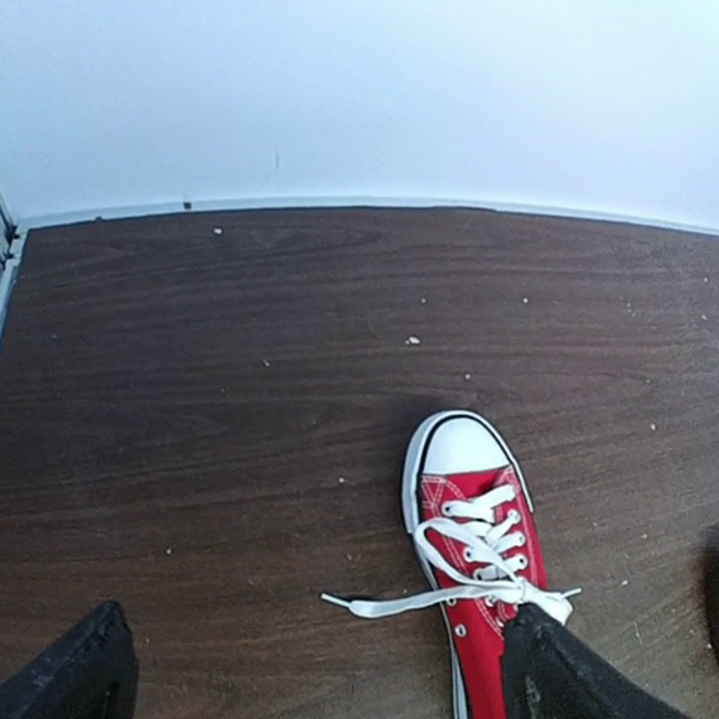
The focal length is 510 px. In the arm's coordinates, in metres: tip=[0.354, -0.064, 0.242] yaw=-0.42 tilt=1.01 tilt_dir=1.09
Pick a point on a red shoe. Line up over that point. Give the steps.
Red shoe: at (466, 502)
Spot straight below the gripper: (282, 659)
Gap right in the image ≈ 0.112 m
Gap up in the image ≈ 0.094 m
Image right, in the arm's axes = (cos(yaw), sin(yaw)) = (cos(-0.42), sin(-0.42)) = (0.913, -0.408)
Image up, in the arm's axes = (-sin(yaw), cos(yaw)) = (0.408, 0.913)
Move = gap right × image right + gap up × image up = 0.112 × (0.913, -0.408) + 0.094 × (0.408, 0.913) = (0.141, 0.040) m
Goal = tip + move = (0.354, -0.064) + (0.141, 0.040) = (0.495, -0.024) m
Distance to move = √(0.141² + 0.040²) = 0.147 m
Lined up before moving (within 0.02 m)? 0.147 ≥ 0.02, so no
